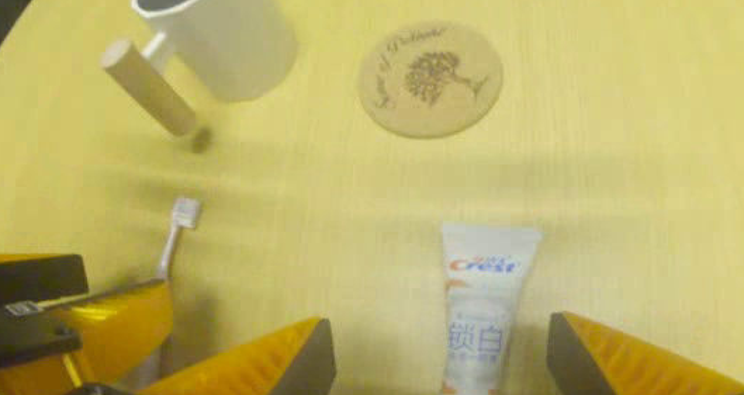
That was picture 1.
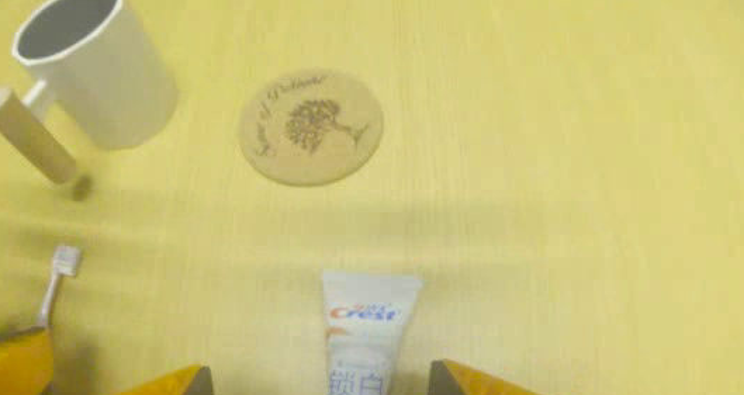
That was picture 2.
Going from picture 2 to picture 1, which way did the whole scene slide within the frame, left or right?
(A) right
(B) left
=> A
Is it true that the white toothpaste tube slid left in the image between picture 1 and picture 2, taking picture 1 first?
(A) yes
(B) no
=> A
